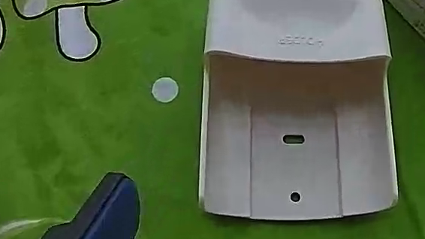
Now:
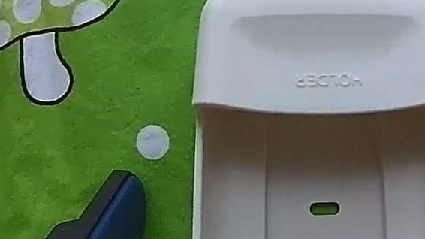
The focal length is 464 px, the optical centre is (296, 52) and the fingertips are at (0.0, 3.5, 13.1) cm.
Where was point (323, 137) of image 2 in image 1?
[293, 85]
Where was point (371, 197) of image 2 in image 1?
[328, 131]
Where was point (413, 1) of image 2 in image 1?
out of view
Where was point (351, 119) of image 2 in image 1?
[316, 66]
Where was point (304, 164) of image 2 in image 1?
[278, 107]
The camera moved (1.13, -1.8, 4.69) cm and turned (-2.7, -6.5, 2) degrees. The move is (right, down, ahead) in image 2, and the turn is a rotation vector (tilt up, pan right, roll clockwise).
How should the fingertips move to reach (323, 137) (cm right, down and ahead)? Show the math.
Same point in image 1: (293, 85)
Lens distortion: small
Corrected for the turn = (293, 85) rotated by (2.7, 6.5, -2) degrees = (347, 62)
Shift in y = 62 - 137 = -75 px
Pixels from centre = 62 - 52 = 10 px
Depth = (focal length * move down - pixels from centre * move ahead) / shift = (464 * (-1.8) - 10 * 4.69) / (-75) = (-835.2 - 46.9) / (-75) = -882.1 / (-75) = 11.8 cm
Right of the camera = (x - centre x) * depth / focal length = (323 - 296) * 11.8 / 464 = 0.7 cm
Down from the camera = (y - centre y) * depth / focal length = (137 - 52) * 11.8 / 464 = 2.2 cm
From the fingertips = (right, down, depth) - fingertips = (0.7, 2.2, 11.8) - (0.0, 3.5, 13.1) = (0.7, -1.3, -1.3) cm
Is that point where the fingertips would close? maybe
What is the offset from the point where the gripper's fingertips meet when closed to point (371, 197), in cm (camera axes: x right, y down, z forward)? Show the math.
Same point in image 1: (328, 131)
Lens distortion: small
Corrected for the turn = (328, 131) rotated by (2.7, 6.5, -2) degrees = (384, 108)
Shift in y = 108 - 197 = -89 px
Pixels from centre = 108 - 52 = 56 px
Depth = (focal length * move down - pixels from centre * move ahead) / shift = (464 * (-1.8) - 56 * 4.69) / (-89) = (-835.2 - 262.64) / (-89) = -1097.84 / (-89) = 12.3 cm
Right of the camera ≈ 2.1 cm
Down from the camera ≈ 4.1 cm
From the fingertips = (right, down, depth) - fingertips = (2.1, 4.1, 12.3) - (0.0, 3.5, 13.1) = (2.1, 0.6, -0.8) cm
Is that point where the fingertips would close? maybe
